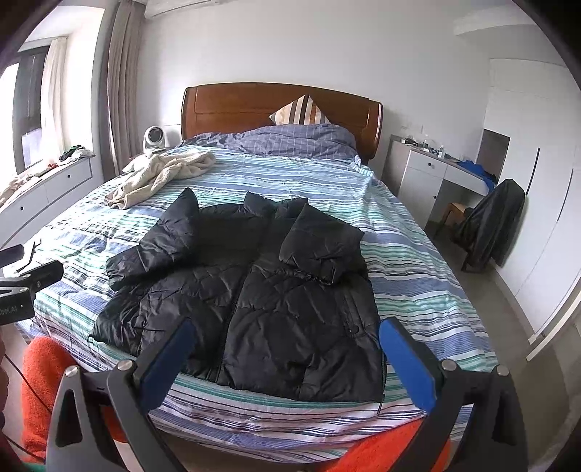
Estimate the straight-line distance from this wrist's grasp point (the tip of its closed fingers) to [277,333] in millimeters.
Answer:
199

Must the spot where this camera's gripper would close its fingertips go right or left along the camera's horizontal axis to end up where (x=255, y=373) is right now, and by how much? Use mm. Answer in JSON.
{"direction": "left", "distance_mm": 42}

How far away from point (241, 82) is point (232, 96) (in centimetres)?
15.1

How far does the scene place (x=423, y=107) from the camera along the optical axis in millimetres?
1515

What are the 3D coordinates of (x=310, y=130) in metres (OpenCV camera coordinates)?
(0.180, -0.900, 1.507)

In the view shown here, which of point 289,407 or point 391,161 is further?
point 391,161

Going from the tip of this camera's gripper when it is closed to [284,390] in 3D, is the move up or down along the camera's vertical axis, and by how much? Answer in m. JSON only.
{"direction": "down", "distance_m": 0.146}

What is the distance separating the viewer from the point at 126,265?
14.74 inches

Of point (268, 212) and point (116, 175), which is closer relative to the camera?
point (268, 212)

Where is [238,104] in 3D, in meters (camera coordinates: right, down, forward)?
(-0.407, -1.251, 1.583)

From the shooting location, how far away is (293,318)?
1.097ft

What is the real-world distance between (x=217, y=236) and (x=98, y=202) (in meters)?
0.64

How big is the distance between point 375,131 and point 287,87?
841 millimetres

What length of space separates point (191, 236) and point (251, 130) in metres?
1.55

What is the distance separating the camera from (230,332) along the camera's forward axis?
0.30 metres

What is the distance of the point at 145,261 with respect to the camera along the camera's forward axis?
0.39m

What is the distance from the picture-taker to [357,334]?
0.32 metres

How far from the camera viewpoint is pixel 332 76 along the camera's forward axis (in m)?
1.47

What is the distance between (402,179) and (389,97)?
0.83m

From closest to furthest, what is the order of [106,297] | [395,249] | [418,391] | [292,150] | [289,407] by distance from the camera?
1. [418,391]
2. [289,407]
3. [106,297]
4. [395,249]
5. [292,150]

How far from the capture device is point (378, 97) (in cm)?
153.6

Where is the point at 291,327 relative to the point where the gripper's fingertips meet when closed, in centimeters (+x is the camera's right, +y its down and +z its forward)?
(0.7, 7.9, 19.1)

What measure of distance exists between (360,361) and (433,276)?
1.350ft

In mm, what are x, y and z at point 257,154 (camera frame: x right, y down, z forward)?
(-200, -664, 1447)

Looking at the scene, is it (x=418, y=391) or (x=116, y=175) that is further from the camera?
(x=116, y=175)

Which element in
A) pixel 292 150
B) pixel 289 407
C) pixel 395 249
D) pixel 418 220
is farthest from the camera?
pixel 418 220

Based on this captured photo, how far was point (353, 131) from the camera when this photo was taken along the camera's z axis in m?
1.67
